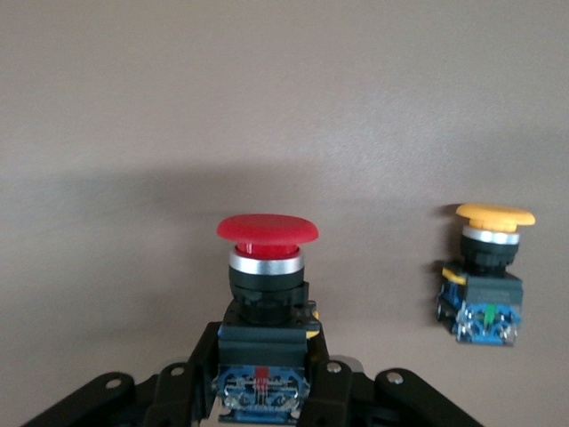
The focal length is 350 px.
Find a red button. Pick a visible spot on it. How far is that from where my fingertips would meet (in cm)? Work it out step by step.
Where the fingertips would meet: pixel (263, 340), depth ~ 16.4 cm
Red button: pixel (265, 236), depth ~ 12.3 cm
Ahead = object depth - fingertip depth = 12.3 - 16.4 = -4.1 cm
Right of the fingertips ~ 0.3 cm
Down from the fingertips ~ -5.2 cm
Distance = sqrt(ahead**2 + right**2 + down**2) = sqrt((-4.1)**2 + 0.3**2 + (-5.2)**2) = 6.6 cm
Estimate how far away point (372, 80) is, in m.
0.203
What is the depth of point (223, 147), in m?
0.207
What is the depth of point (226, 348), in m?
0.127
